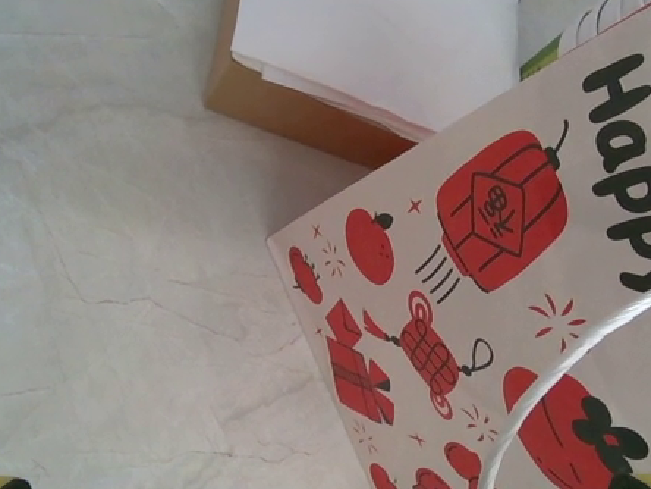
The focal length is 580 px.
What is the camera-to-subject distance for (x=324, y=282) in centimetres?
32.1

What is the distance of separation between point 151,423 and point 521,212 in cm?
23.1

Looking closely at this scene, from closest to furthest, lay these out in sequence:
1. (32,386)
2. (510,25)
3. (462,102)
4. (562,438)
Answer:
(562,438) < (32,386) < (462,102) < (510,25)

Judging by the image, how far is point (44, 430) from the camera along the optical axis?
0.289 m

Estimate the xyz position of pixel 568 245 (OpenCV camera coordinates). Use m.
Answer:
(0.073, 0.001, 0.174)

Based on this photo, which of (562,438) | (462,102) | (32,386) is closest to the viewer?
(562,438)

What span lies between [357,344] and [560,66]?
185 mm

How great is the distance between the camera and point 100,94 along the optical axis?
0.345 meters

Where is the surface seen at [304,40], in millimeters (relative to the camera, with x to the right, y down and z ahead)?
(-13, -118, 343)

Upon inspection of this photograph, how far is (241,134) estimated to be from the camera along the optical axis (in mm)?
381

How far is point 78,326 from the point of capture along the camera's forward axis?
308mm

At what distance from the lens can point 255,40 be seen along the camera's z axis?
327mm

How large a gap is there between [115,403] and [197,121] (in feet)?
0.587

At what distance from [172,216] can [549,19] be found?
0.413 metres

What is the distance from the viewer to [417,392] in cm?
27.3

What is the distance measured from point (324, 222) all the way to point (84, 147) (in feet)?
0.488

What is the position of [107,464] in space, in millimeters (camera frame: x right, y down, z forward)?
(-117, 118, 298)

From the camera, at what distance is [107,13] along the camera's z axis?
0.359 m

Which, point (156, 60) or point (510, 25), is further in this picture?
point (510, 25)

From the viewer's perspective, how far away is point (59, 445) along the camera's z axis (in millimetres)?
290

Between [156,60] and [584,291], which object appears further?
[156,60]

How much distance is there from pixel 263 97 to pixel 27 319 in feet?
0.600

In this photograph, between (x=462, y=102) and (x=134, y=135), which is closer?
(x=134, y=135)
